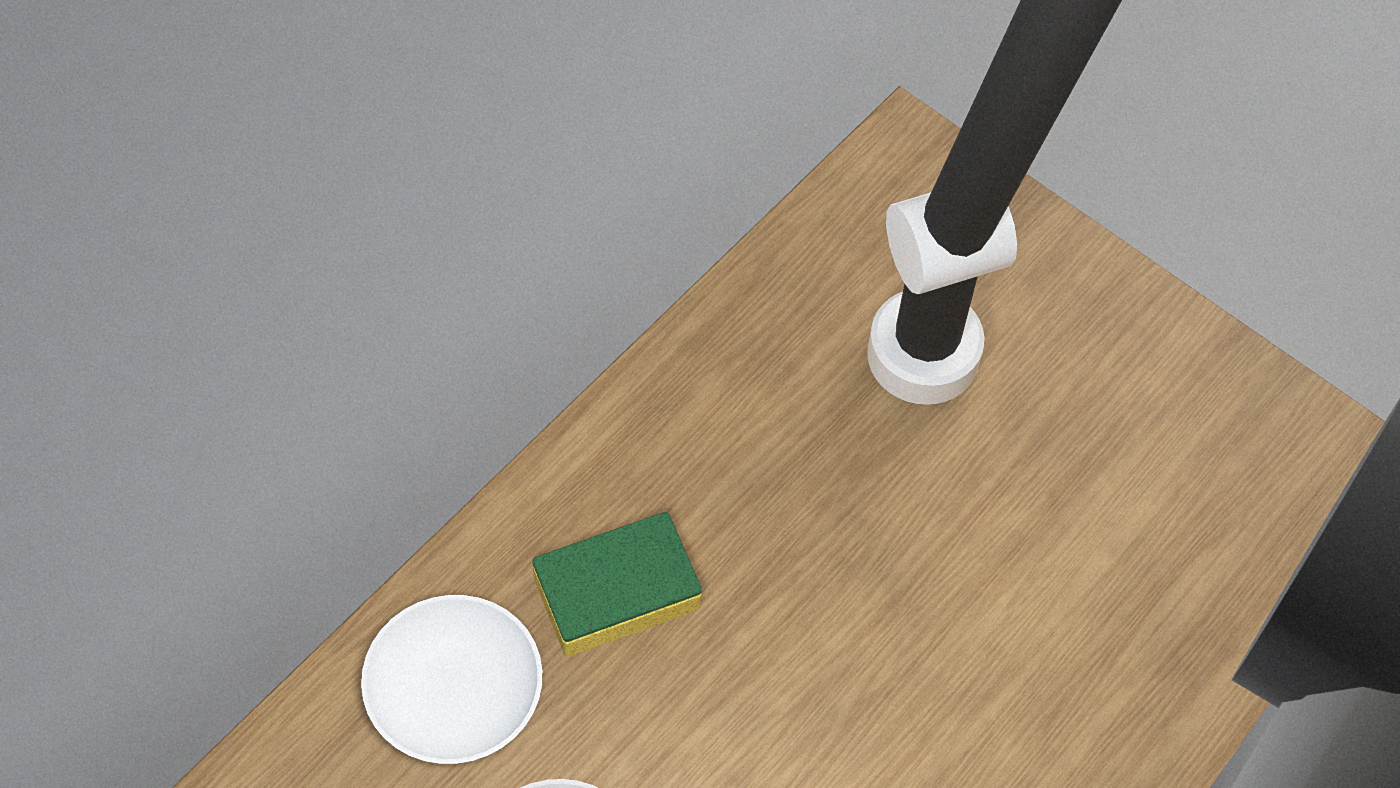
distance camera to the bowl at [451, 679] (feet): 4.7
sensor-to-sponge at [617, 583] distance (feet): 4.7
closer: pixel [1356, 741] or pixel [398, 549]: pixel [1356, 741]
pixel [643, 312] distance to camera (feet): 7.8
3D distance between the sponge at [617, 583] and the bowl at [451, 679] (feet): 0.4
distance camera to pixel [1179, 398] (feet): 5.1
